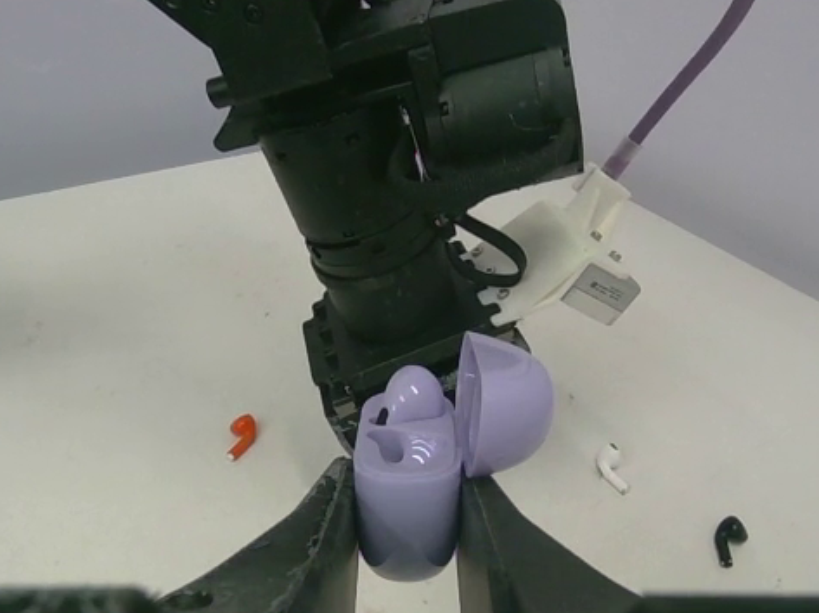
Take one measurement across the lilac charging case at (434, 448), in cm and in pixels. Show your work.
Physical size ≈ 4.6 cm
Edge pixels: (361, 541), (514, 347)
Size in pixels = √((514 − 361)² + (541 − 347)²) = 247 px
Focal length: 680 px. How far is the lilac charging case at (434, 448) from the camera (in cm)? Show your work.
Distance from the camera = focal length × physical size ÷ size in pixels = 680 × 4.6 ÷ 247 = 12.7 cm
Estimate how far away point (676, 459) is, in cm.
43.2
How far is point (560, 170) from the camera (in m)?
0.242
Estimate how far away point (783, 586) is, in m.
0.365
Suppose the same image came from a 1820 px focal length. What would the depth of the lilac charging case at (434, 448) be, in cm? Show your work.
Distance from the camera = focal length × physical size ÷ size in pixels = 1820 × 4.6 ÷ 247 = 33.9 cm
